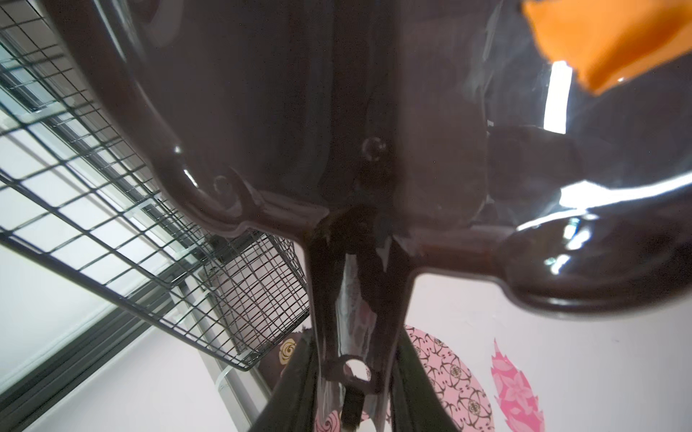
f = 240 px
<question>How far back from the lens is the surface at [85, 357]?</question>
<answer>25.6 centimetres</answer>
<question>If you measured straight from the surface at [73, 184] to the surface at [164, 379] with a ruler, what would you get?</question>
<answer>19.9 centimetres</answer>
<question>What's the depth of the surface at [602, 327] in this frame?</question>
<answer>24.8 centimetres</answer>
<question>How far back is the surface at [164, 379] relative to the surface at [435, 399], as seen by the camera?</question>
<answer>19.8 centimetres</answer>
